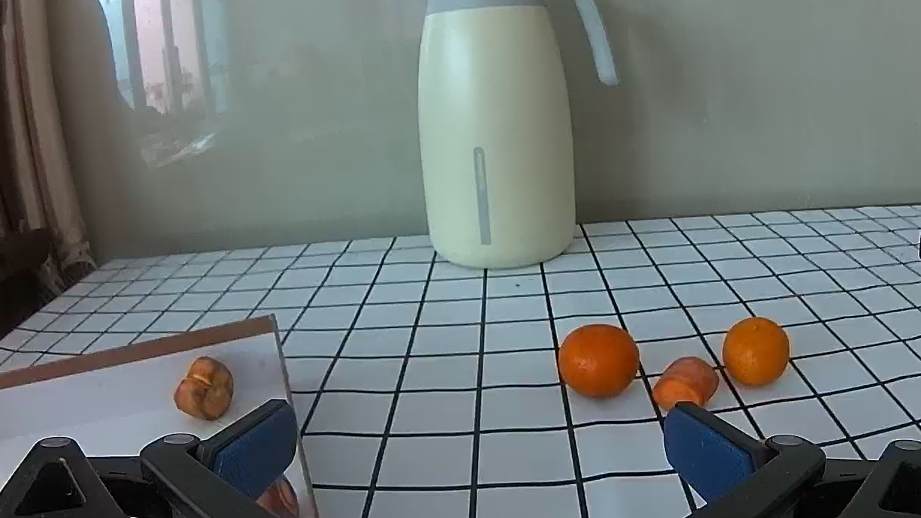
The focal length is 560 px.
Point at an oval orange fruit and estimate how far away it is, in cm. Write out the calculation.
Position in the image: (597, 356)
Endpoints: (558, 361), (639, 361)
Size in the image = 639 - 558 = 81 px
Actual size ≈ 4.2 cm
Distance = focal length × actual size / size in the image = 560 × 4.2 / 81 = 29.0 cm
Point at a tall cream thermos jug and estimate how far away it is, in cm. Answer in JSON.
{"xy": [497, 149], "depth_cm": 43.0}
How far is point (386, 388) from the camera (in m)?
0.319
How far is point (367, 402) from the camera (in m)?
0.306
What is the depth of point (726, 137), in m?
0.554
